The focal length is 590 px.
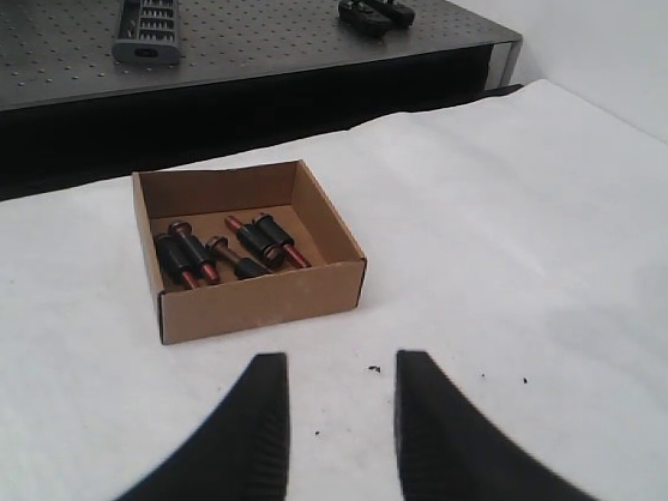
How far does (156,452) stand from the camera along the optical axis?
35.0 cm

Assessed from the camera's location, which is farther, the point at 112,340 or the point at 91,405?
the point at 112,340

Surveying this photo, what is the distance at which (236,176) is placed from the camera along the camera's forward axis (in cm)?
51.6

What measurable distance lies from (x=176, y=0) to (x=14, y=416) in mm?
568

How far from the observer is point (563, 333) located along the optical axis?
474 millimetres

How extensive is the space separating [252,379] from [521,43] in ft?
2.986

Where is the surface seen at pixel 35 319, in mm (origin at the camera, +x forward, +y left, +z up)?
(412, 205, -47)

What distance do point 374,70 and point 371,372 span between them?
18.01 inches

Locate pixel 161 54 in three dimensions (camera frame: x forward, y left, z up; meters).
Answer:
(0.630, 0.184, 0.210)

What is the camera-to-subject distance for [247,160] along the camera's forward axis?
24.13 inches

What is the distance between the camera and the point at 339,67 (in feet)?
2.339

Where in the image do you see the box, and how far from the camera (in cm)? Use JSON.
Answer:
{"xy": [262, 300], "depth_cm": 41.6}

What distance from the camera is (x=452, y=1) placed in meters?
0.982

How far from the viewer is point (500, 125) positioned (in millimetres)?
761

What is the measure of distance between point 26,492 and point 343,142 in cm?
46.5

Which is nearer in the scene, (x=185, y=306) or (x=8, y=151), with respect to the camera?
(x=185, y=306)

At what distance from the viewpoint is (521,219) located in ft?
1.947

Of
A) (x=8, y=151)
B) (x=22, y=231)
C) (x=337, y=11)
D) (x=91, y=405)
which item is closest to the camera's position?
(x=91, y=405)
